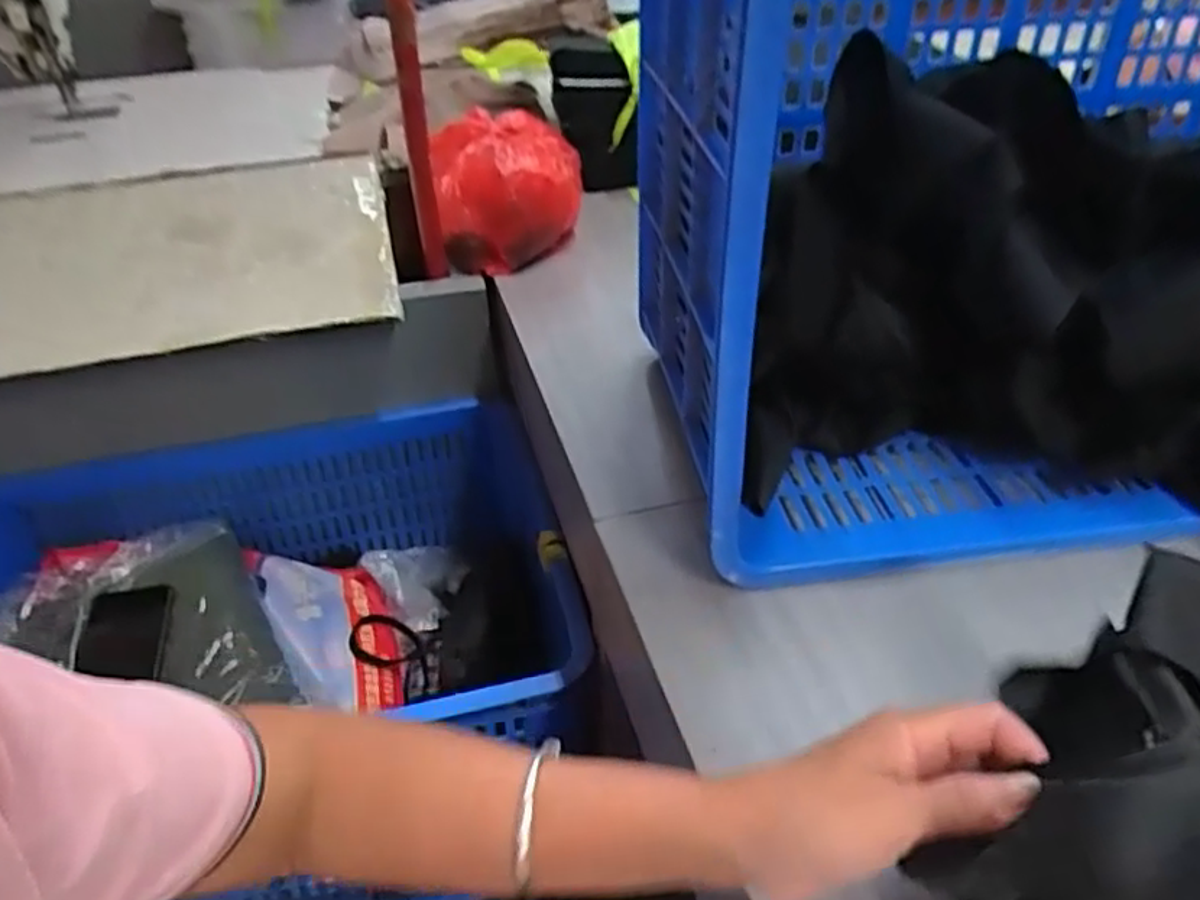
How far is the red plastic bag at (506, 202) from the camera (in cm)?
95.9
